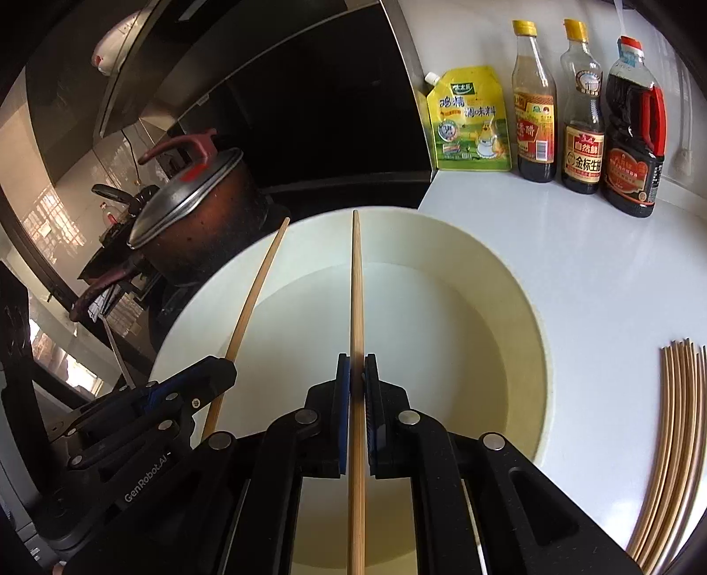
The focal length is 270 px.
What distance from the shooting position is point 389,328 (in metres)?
0.210

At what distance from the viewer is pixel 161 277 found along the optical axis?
1.758ft

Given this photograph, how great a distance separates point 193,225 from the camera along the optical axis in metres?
0.242

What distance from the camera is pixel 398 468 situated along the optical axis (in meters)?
0.066

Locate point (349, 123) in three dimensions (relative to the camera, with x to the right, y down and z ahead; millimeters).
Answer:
(-10, -289, 373)

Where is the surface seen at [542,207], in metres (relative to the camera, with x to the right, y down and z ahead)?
(0.243, -0.123, 0.276)

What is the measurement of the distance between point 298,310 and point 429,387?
0.142 m

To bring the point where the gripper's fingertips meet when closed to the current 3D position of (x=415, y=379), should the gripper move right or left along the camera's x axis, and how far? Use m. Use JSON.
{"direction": "right", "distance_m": 0.040}

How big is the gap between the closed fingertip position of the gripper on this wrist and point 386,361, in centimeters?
6.8

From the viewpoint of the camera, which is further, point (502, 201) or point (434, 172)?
point (434, 172)

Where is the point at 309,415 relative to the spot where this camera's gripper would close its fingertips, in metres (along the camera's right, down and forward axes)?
(-0.015, -0.002, -0.052)

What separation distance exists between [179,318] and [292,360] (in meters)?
0.121

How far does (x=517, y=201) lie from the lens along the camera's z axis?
29.8cm

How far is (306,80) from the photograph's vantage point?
12.84 inches

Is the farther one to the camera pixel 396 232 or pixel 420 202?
pixel 420 202

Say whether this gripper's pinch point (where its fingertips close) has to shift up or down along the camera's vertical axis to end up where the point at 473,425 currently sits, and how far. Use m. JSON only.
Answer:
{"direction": "down", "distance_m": 0.040}

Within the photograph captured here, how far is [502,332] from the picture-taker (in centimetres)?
16.1

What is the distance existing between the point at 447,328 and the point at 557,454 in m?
0.131

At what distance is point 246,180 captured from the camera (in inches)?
11.34

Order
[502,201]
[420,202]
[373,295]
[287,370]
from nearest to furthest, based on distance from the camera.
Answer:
[287,370], [373,295], [502,201], [420,202]

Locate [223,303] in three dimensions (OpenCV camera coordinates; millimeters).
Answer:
(-134, 1, 256)

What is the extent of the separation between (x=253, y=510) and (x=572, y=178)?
0.456 metres

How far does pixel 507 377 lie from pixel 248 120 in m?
0.601

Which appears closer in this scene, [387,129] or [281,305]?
[281,305]

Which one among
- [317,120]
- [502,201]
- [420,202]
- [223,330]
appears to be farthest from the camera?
[317,120]

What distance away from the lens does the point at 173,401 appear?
91mm

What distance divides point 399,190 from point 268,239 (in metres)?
0.238
